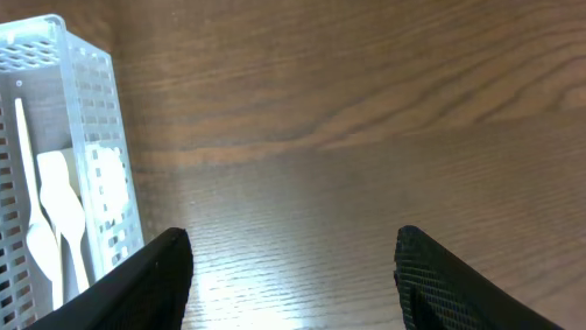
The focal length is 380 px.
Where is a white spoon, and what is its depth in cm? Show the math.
Pixel: (61, 202)
Endpoints: (43, 153), (87, 275)
Size in pixels = √((87 - 43)² + (275 - 153)²) = 130 px
Physical size ≈ 11.9 cm
Depth = focal length · physical size / size in pixels = 380 · 11.9 / 130 = 34.8 cm
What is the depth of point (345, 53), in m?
0.348
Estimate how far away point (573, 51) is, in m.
0.343
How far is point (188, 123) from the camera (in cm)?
35.0
